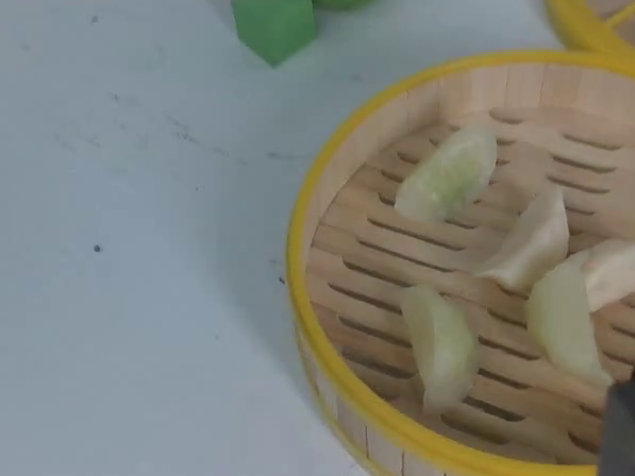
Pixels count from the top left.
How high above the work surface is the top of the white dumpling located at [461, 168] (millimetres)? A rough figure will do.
Its top is 53 mm up.
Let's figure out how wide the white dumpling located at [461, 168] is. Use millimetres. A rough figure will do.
Best guess: 31 mm.
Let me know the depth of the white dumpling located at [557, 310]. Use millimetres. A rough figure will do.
Around 404 mm.
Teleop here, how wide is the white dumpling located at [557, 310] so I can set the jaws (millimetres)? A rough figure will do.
About 24 mm.
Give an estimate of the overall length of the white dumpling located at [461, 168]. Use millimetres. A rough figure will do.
Roughly 58 mm.
